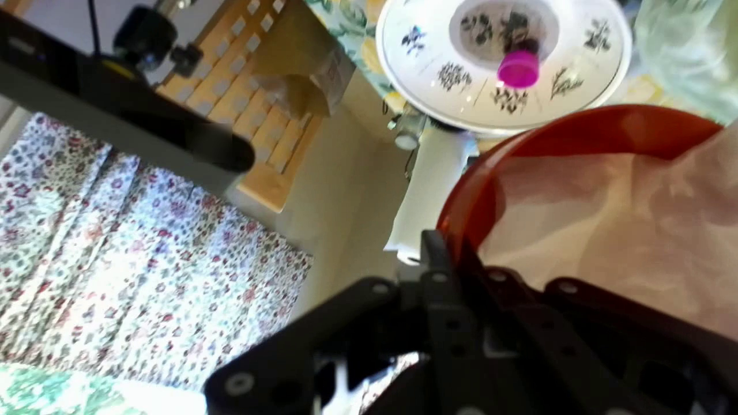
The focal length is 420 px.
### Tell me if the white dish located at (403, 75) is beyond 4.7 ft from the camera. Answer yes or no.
No

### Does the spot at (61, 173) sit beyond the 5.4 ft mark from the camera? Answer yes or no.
No

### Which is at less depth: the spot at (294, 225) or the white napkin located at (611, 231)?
The white napkin located at (611, 231)

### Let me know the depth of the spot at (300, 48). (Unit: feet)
3.1 ft

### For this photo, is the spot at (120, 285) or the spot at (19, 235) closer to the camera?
The spot at (19, 235)

